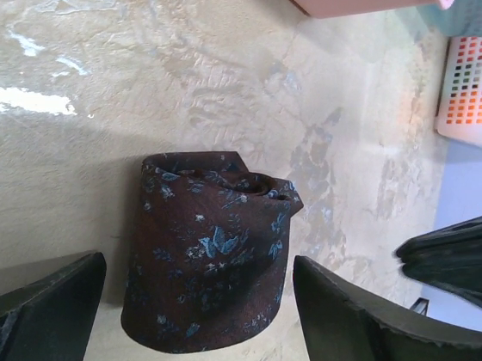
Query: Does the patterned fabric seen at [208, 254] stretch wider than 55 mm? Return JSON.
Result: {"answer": true}
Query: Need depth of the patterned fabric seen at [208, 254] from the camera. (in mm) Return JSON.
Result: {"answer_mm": 127}
